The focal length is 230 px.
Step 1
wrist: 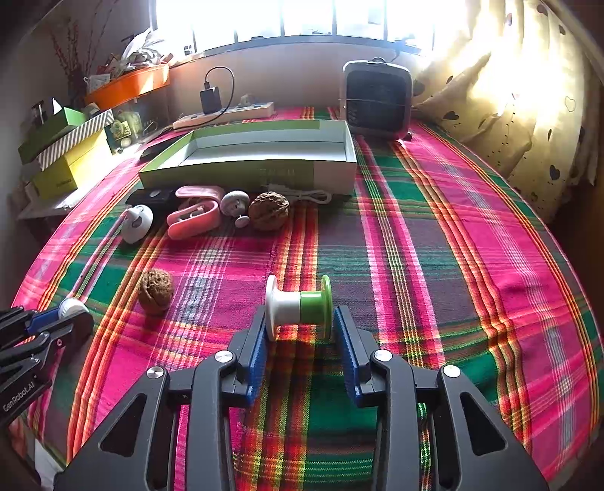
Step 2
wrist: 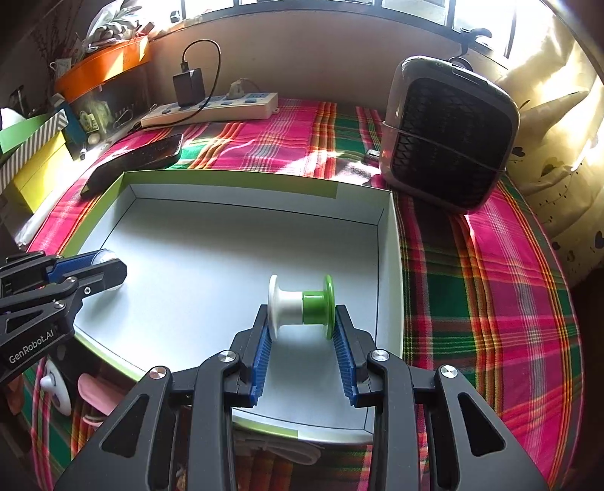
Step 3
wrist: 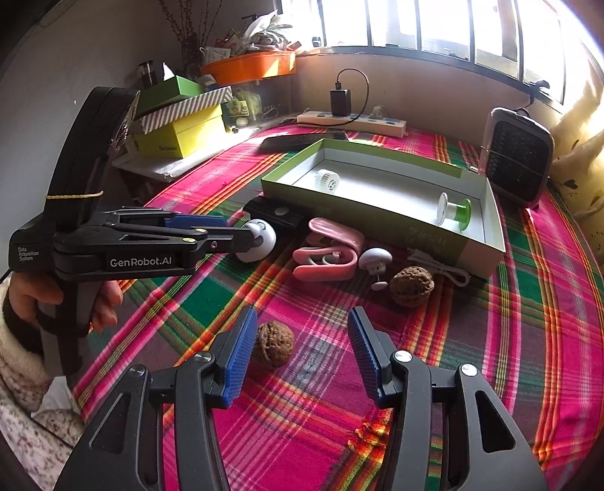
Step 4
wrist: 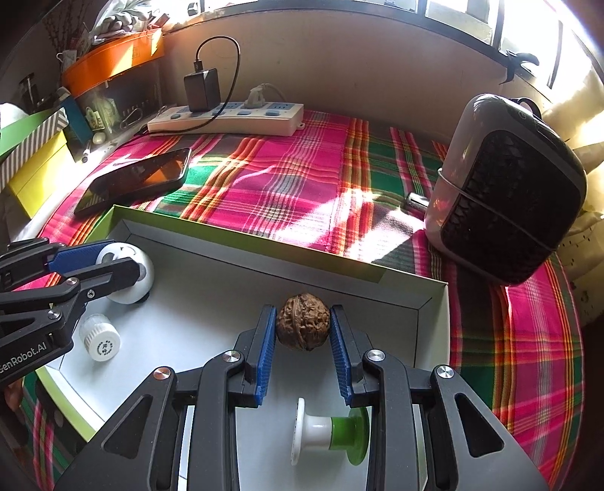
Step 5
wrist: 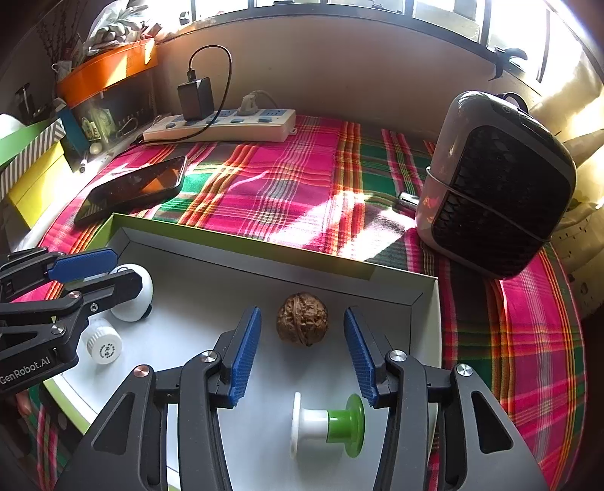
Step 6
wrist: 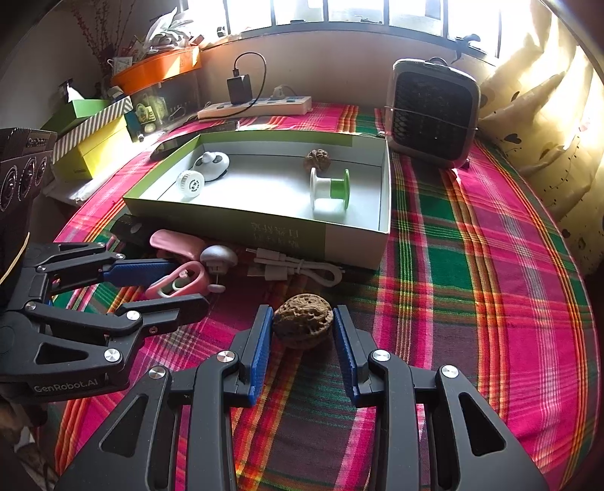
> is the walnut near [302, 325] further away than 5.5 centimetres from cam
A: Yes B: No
A
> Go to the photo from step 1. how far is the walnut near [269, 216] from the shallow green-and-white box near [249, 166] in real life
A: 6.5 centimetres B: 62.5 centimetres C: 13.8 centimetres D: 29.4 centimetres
A
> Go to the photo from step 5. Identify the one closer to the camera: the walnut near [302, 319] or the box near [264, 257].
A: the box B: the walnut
B
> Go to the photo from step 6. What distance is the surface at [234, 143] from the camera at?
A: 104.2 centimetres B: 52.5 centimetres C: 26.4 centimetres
C
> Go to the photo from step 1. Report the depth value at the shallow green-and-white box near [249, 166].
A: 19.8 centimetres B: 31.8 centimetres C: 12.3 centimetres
A
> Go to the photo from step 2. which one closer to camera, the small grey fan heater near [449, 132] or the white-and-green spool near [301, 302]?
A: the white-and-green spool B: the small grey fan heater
A
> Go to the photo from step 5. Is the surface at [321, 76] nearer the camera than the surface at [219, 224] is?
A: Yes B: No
B
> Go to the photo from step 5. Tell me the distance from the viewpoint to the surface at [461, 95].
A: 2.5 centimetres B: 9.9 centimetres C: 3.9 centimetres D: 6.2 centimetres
B
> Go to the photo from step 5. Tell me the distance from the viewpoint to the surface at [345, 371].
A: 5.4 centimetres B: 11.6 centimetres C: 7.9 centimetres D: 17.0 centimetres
B
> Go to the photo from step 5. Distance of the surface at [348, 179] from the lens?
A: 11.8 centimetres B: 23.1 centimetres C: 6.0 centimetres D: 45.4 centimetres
B
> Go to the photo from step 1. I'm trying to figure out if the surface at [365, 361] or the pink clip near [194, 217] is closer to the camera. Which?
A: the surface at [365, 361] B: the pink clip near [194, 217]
A
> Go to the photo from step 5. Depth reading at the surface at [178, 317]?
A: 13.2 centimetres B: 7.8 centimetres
A
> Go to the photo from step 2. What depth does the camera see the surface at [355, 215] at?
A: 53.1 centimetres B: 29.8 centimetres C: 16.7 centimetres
C
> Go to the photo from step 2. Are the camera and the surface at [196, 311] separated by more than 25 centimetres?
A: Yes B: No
B
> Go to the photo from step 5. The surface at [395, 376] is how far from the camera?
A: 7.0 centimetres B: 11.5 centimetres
A
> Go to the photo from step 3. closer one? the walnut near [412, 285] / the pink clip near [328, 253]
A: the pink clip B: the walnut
B
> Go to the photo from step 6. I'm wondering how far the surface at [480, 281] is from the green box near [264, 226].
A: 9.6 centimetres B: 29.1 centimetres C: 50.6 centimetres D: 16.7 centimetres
D
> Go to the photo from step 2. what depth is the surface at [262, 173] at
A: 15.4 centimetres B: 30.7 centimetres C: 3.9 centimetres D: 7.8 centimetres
A
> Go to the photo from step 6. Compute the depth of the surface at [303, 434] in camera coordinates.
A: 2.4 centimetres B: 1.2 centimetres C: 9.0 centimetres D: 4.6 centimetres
C
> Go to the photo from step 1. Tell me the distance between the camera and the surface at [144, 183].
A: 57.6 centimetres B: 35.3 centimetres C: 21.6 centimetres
C
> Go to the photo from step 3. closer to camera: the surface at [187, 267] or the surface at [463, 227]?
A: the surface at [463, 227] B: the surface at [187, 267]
B
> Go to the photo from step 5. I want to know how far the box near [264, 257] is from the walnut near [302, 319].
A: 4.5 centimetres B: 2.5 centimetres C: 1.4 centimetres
A
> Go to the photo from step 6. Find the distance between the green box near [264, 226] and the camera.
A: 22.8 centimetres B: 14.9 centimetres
B
